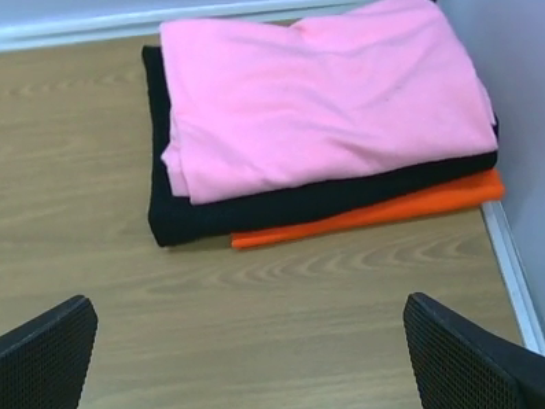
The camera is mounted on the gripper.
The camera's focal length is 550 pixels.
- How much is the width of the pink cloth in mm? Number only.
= 244
